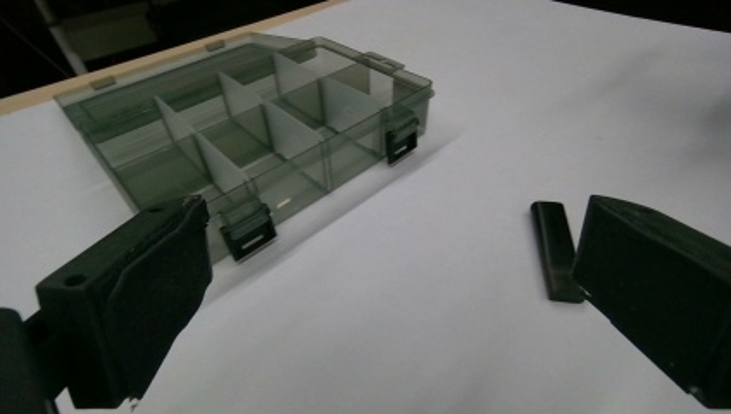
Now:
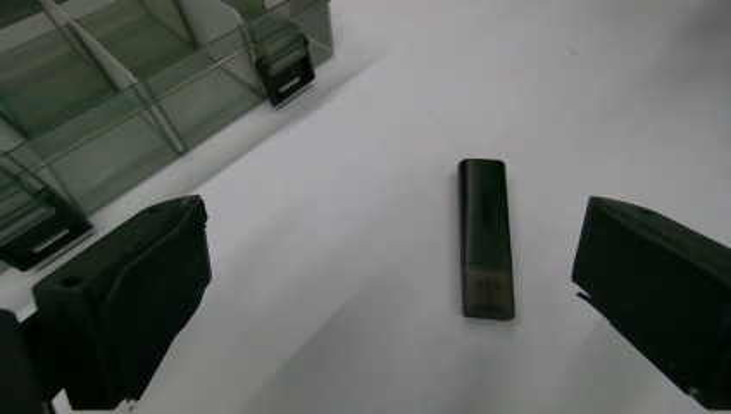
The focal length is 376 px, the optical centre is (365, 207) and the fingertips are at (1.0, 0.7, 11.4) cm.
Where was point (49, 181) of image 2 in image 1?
[263, 201]
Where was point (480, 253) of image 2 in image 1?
[557, 258]
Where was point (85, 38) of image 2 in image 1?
[274, 113]
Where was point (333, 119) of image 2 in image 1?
[433, 175]
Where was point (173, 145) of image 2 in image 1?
[324, 186]
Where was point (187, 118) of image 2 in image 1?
[335, 168]
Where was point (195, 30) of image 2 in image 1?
[328, 112]
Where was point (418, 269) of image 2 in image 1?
[511, 271]
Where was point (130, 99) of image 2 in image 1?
[316, 152]
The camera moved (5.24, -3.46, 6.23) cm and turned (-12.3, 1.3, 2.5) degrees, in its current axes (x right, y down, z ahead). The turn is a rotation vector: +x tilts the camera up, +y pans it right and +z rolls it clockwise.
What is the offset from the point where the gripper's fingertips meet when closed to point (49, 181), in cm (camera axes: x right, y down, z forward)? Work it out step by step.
Match in image 1: (263, 201)
Lens distortion: small
Corrected for the turn = (263, 201) rotated by (12.3, -1.3, -2.5) degrees = (249, 123)
Shift in x = 249 − 49 = 200 px
Pixels from centre = 249 − 365 = -116 px
Depth = (focal length × move right − pixels from centre × move ahead) / shift = (376 × 5.24 − (-116) × 6.23) / 200 = (1970.24 − (-722.68)) / 200 = 2692.92 / 200 = 13.5 cm
Right of the camera = (x − centre x) × depth / focal length = (49 − 365) × 13.5 / 376 = -11.3 cm
Down from the camera = (y − centre y) × depth / focal length = (181 − 207) × 13.5 / 376 = -0.9 cm
From the fingertips = (right, down, depth) − fingertips = (-11.3, -0.9, 13.5) − (1.0, 0.7, 11.4) = (-12.3, -1.6, 2.1) cm
Is that point where the fingertips would close? no
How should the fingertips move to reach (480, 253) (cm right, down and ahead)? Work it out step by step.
Match in image 1: (557, 258)
Lens distortion: small
Corrected for the turn = (557, 258) rotated by (12.3, -1.3, -2.5) degrees = (546, 169)
Shift in y = 169 − 253 = -84 px
Pixels from centre = 169 − 207 = -38 px
Depth = (focal length × move down − pixels from centre × move ahead) / shift = (376 × (-3.46) − (-38) × 6.23) / (-84) = (-1300.96 − (-236.74)) / (-84) = -1064.22 / (-84) = 12.7 cm
Right of the camera = (x − centre x) × depth / focal length = (480 − 365) × 12.7 / 376 = 3.9 cm
Down from the camera = (y − centre y) × depth / focal length = (253 − 207) × 12.7 / 376 = 1.6 cm
From the fingertips = (right, down, depth) − fingertips = (3.9, 1.6, 12.7) − (1.0, 0.7, 11.4) = (2.9, 0.9, 1.3) cm
Is that point where the fingertips would close? maybe
